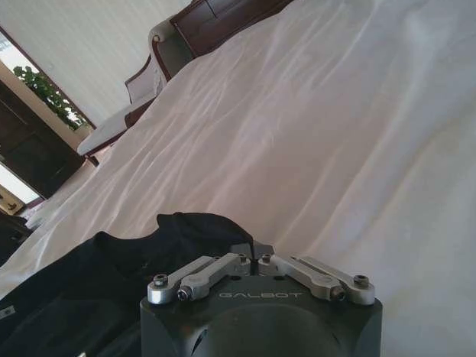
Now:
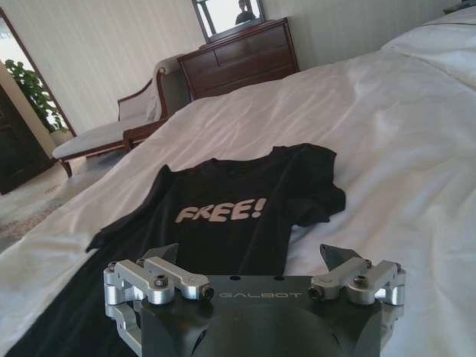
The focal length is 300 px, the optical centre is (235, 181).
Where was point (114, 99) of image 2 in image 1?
[121, 82]
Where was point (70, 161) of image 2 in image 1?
[96, 155]
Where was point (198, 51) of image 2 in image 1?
[190, 6]
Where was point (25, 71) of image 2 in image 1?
[35, 74]
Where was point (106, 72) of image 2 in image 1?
[106, 55]
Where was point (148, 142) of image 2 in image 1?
[135, 127]
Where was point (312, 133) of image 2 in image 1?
[315, 72]
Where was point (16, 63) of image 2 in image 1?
[24, 69]
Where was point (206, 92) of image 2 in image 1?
[209, 50]
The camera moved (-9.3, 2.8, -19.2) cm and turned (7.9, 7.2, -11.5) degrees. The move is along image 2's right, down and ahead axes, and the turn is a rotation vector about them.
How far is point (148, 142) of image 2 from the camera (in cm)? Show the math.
In image 1: (135, 127)
Lens distortion: small
Corrected for the turn = (135, 127) rotated by (-7.9, -7.2, 11.5) degrees = (103, 144)
Shift in x = 103 - 148 = -45 px
Pixels from centre = 103 - 235 = -132 px
Depth = (focal length * move right - pixels from centre * move ahead) / shift = (300 * (-9.3) - (-132) * (-19.2)) / (-45) = (-2790 - 2534.4) / (-45) = -5324.4 / (-45) = 118.3 cm
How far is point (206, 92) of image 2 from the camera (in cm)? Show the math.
In image 1: (209, 50)
Lens distortion: small
Corrected for the turn = (209, 50) rotated by (-7.9, -7.2, 11.5) degrees = (195, 89)
Shift in x = 195 - 206 = -11 px
Pixels from centre = 195 - 235 = -40 px
Depth = (focal length * move right - pixels from centre * move ahead) / shift = (300 * (-9.3) - (-40) * (-19.2)) / (-11) = (-2790 - 768) / (-11) = -3558 / (-11) = 323.5 cm
